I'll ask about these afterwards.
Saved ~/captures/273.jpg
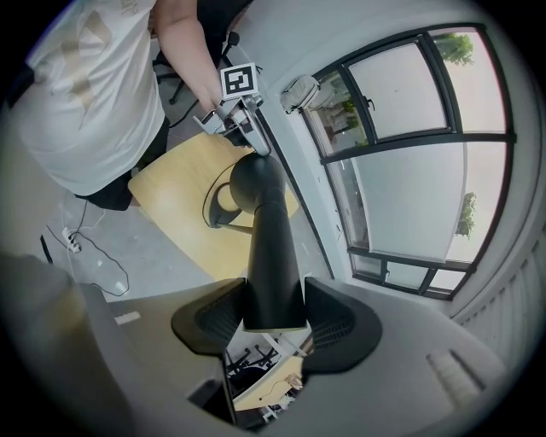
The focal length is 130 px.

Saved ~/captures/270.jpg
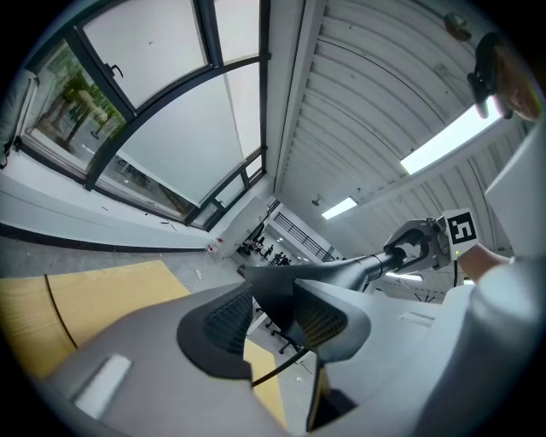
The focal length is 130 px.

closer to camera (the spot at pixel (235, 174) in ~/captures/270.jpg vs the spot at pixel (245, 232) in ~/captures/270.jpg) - the spot at pixel (235, 174) in ~/captures/270.jpg
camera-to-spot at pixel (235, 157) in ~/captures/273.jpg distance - 22 inches
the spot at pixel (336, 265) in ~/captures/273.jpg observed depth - 87 inches
